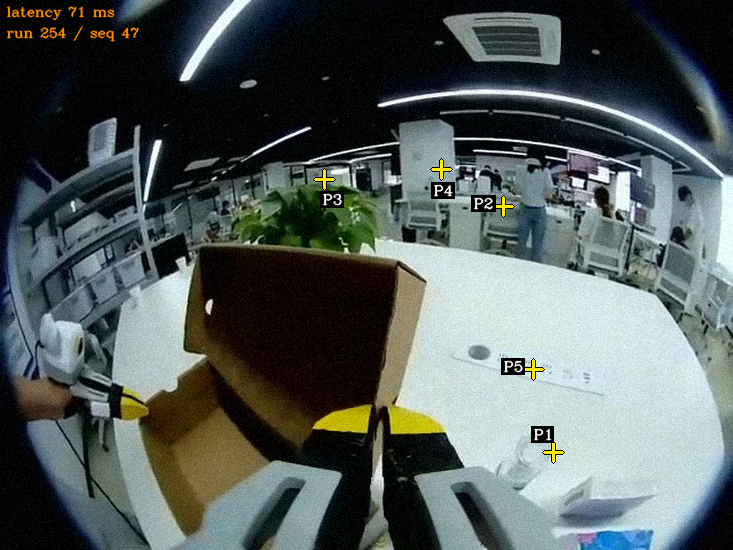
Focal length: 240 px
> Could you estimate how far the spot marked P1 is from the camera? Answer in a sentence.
The depth is 0.193 metres.
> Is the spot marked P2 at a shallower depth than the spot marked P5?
no
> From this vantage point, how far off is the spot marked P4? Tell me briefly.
About 4.938 metres from the camera.
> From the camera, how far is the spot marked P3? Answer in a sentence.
The camera is 5.554 metres from the spot marked P3.
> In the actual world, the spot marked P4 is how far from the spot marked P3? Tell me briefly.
2.887 metres or so.
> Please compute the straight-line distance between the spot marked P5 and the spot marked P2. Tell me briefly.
Approximately 2.925 metres.
